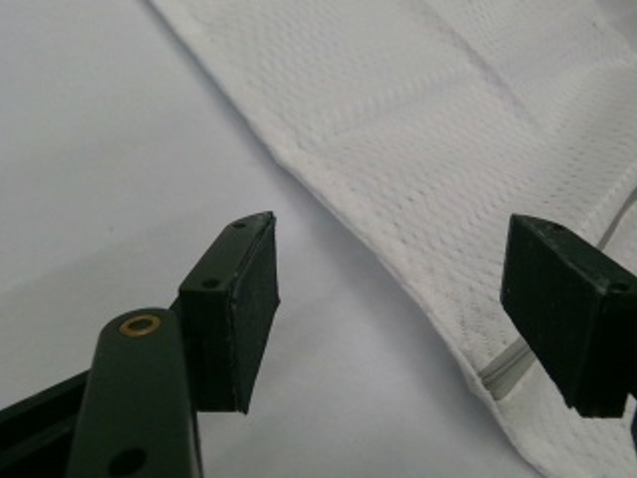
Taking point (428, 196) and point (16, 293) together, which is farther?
point (428, 196)

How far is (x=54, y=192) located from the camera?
0.154m

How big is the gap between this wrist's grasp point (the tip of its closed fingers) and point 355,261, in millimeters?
58

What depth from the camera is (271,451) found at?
132 mm

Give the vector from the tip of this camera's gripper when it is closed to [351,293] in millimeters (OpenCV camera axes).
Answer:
(-5, 18, 51)

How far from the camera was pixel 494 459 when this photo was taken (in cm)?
14.5

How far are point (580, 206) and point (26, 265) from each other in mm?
226

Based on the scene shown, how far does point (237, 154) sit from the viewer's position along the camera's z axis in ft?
0.584

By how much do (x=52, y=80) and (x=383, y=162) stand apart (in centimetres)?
13.5

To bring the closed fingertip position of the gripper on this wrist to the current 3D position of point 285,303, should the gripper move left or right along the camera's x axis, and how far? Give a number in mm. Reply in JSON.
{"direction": "left", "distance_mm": 29}

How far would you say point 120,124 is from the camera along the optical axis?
172mm

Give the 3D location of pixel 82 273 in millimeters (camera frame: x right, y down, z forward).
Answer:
(-76, 11, 144)

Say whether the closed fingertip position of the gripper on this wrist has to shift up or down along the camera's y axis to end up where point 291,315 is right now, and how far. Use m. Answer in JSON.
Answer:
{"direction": "down", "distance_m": 0.025}

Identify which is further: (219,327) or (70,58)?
(70,58)

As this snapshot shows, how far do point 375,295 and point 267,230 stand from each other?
75 millimetres

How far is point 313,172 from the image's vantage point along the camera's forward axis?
0.180 meters

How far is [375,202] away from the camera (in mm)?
181

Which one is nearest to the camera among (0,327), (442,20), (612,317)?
(612,317)

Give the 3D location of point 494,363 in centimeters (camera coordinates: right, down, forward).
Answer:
(6.6, 4.7, 15.7)

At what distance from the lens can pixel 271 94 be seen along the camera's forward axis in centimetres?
19.3

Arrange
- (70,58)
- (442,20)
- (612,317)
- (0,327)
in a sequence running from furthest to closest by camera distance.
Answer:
1. (442,20)
2. (70,58)
3. (0,327)
4. (612,317)

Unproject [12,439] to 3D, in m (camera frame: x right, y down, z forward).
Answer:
(-0.043, 0.028, 0.064)

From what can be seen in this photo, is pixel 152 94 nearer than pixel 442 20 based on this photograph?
Yes

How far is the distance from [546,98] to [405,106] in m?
0.097

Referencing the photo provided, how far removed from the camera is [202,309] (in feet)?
0.243

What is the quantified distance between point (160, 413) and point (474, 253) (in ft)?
0.508

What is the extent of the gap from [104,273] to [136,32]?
113mm
